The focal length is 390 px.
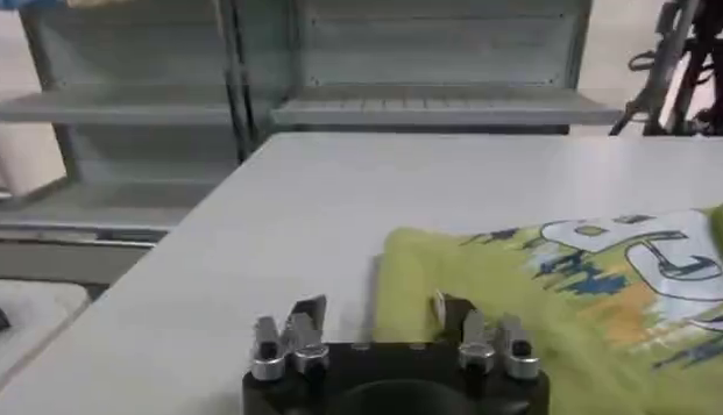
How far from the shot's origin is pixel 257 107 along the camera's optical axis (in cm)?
97.8

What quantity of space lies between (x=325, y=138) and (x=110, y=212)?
108.5 centimetres

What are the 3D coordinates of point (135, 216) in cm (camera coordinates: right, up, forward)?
(-75.7, -3.2, 127.5)

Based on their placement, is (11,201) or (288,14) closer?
(288,14)

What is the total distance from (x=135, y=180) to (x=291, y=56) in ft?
2.69

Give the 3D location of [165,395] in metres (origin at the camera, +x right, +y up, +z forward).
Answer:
(-0.095, -0.091, 0.183)

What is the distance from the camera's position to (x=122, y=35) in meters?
1.33

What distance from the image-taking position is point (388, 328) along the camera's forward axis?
0.20 m

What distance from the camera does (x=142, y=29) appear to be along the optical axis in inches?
51.70

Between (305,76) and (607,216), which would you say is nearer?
(607,216)

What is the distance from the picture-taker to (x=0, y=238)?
3.839 feet

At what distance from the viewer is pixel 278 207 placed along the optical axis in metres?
0.37

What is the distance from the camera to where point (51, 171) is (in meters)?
1.82

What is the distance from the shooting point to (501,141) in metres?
0.56

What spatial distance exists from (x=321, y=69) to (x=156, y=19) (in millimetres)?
580

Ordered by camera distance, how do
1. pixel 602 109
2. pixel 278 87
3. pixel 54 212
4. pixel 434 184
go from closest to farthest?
pixel 434 184
pixel 602 109
pixel 278 87
pixel 54 212

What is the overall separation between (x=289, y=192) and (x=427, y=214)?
0.486 feet
